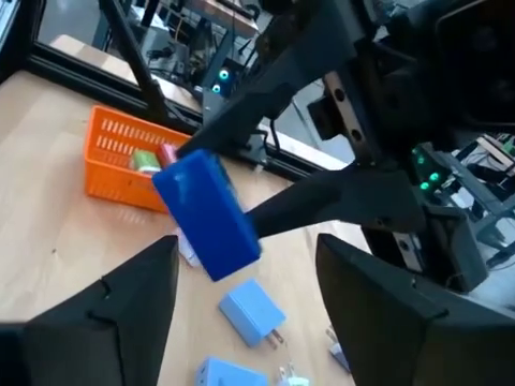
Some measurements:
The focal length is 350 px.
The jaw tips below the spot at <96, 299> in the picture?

No

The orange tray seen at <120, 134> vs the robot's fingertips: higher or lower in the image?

Higher

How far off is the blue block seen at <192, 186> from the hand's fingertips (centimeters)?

3.0 centimeters

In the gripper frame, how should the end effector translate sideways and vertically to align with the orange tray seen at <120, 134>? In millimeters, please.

139 millimeters left / 36 millimeters down

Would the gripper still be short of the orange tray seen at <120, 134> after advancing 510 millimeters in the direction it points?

No

